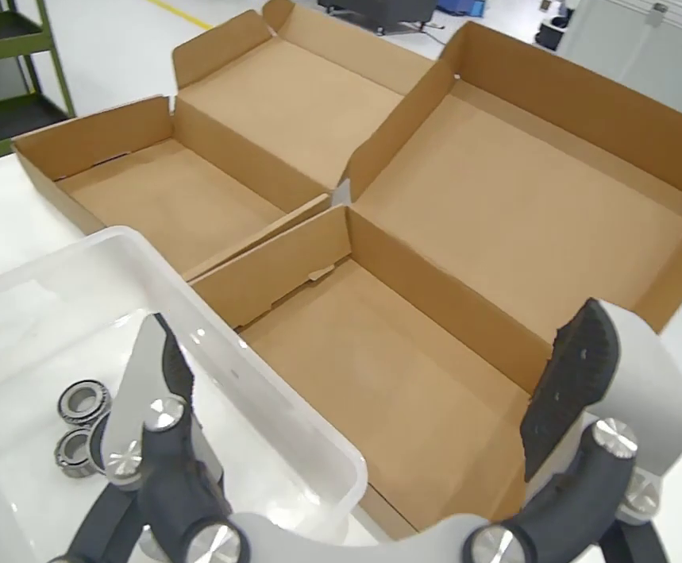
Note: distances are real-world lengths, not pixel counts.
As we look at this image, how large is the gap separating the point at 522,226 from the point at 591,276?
8.1 centimetres

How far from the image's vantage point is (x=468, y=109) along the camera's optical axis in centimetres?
42.1

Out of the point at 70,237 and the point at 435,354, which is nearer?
the point at 435,354

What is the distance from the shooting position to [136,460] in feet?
0.266

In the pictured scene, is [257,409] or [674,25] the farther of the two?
[674,25]

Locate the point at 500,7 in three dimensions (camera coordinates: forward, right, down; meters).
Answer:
(4.363, 1.910, -3.326)

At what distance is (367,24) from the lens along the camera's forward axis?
121.23 inches

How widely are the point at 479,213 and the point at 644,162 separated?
6.53 inches

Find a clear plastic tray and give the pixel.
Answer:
(235,351)

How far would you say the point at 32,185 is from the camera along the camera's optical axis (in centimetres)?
50.6

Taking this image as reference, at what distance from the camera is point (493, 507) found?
0.298 metres

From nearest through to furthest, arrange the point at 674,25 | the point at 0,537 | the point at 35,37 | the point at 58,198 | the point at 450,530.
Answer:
the point at 450,530
the point at 0,537
the point at 58,198
the point at 35,37
the point at 674,25

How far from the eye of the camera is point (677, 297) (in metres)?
0.269

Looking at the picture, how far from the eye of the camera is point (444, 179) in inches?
16.18

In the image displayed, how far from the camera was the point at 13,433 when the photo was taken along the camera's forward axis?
1.018 feet

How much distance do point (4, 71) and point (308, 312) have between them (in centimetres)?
174.0

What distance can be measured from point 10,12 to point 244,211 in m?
1.494

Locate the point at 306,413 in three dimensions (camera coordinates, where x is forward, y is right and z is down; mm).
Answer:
(250, -23, 87)
